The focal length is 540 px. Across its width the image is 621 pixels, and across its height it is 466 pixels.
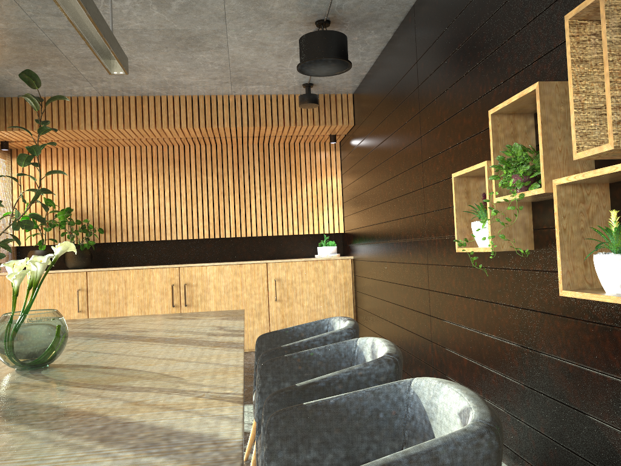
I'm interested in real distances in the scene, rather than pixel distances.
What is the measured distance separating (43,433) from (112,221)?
22.9ft

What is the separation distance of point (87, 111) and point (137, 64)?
1453mm

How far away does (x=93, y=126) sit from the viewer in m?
6.91

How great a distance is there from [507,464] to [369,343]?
1449mm

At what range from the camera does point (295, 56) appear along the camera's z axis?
19.1 feet

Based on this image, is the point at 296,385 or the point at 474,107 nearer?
the point at 296,385

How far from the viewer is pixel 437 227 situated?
14.3 ft

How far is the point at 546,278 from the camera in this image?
2.80 meters

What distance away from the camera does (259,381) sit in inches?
108

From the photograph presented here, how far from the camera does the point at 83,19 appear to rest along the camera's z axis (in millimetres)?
3352

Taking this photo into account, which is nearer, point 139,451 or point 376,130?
point 139,451

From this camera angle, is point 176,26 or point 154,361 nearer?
point 154,361

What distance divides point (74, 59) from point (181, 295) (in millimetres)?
3324

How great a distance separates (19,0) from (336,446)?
4345 mm

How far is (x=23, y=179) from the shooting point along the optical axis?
310 inches

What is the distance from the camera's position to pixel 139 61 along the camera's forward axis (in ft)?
19.0

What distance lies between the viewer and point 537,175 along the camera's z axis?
8.66 ft

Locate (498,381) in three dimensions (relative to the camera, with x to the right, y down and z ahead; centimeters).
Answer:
(118, 94, 339)

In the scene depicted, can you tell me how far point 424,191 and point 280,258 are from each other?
417 centimetres

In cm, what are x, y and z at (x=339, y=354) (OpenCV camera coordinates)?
(15, 62, 275)

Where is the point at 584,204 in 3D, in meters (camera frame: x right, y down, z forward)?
(1.16, -0.12, 2.27)

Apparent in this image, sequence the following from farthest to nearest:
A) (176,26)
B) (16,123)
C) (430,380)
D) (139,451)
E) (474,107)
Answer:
(16,123) > (176,26) > (474,107) > (430,380) > (139,451)

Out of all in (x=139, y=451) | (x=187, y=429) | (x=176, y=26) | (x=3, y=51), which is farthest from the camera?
(x=3, y=51)
